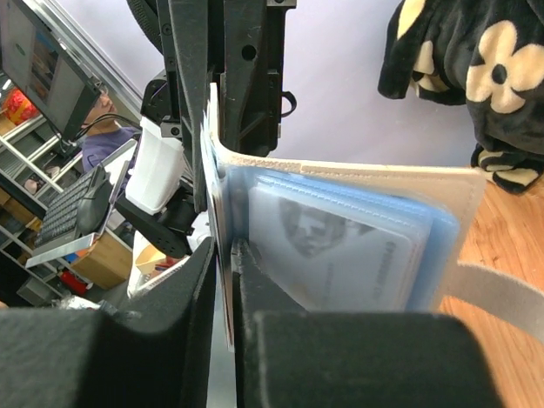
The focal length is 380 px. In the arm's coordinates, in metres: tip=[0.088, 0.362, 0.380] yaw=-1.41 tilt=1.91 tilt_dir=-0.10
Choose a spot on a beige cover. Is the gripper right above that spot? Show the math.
Beige cover: at (451, 187)
Where the gripper would land: below the image
Offset right in the image ≈ 0.078 m
Offset up in the image ≈ -0.020 m (measured in the arm's xy plane; from this camera angle, the point appears above the landing spot)
Image right, in the arm's axes = (cos(yaw), sin(yaw)) = (cos(-1.41), sin(-1.41)) = (0.160, -0.987)
Image up, in the arm's axes = (-sin(yaw), cos(yaw)) = (0.987, 0.160)
Move = offset right × image right + offset up × image up = 0.078 × (0.160, -0.987) + (-0.020) × (0.987, 0.160) = (-0.007, -0.080) m
Target = tip + move = (0.088, 0.362) + (-0.007, -0.080) = (0.081, 0.282) m
Length of the move = √((-0.007)² + (-0.080)²) = 0.080 m
Lined up (within 0.02 m)? 0.080 ≥ 0.02, so no
